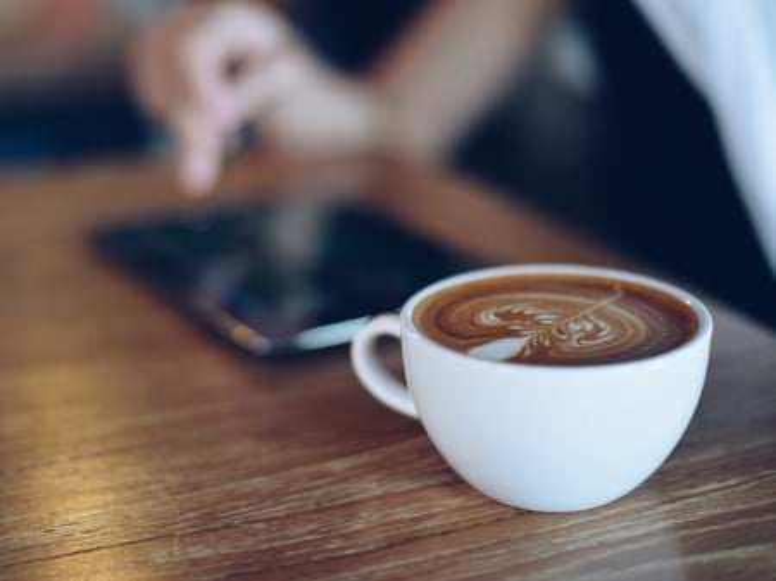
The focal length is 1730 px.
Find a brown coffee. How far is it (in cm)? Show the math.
Location: (556, 319)
Edge pixels: (414, 316), (697, 323)
Size in pixels = sqrt((697 - 414)^2 + (323 - 316)^2) = 283 px
Real size ≈ 9.7 cm
Distance from the camera = focal length * real size / size in pixels = 1730 * 9.7 / 283 = 59.3 cm
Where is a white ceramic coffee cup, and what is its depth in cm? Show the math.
Location: (540, 406)
Edge pixels: (364, 385), (688, 423)
Size in pixels = sqrt((688 - 364)^2 + (423 - 385)^2) = 326 px
Real size ≈ 10.6 cm
Distance from the camera = focal length * real size / size in pixels = 1730 * 10.6 / 326 = 56.3 cm
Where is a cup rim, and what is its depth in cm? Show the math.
Location: (559, 269)
Edge pixels: (404, 307), (711, 314)
Size in pixels = sqrt((711 - 404)^2 + (314 - 307)^2) = 307 px
Real size ≈ 10.4 cm
Distance from the camera = focal length * real size / size in pixels = 1730 * 10.4 / 307 = 58.6 cm
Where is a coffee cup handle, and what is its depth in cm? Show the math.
Location: (376, 366)
Edge pixels: (368, 321), (395, 411)
Size in pixels = sqrt((395 - 368)^2 + (411 - 321)^2) = 94 px
Real size ≈ 3.4 cm
Distance from the camera = focal length * real size / size in pixels = 1730 * 3.4 / 94 = 62.6 cm
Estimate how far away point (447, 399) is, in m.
0.568
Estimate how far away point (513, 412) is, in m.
0.554
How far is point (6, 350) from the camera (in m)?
0.758
